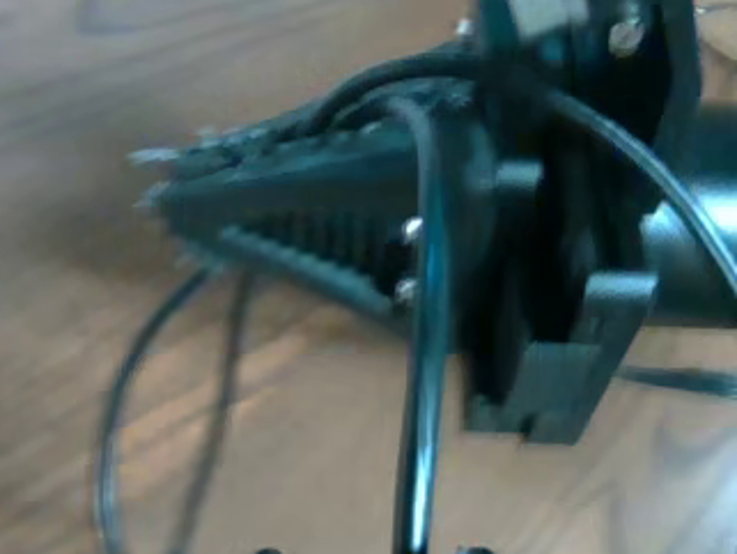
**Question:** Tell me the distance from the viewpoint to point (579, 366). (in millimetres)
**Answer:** 153

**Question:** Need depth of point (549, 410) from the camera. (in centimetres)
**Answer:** 16.7

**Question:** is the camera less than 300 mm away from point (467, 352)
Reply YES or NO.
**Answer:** YES

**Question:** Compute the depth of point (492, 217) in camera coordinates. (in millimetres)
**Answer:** 154

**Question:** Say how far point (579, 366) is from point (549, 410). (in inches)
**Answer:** 0.7

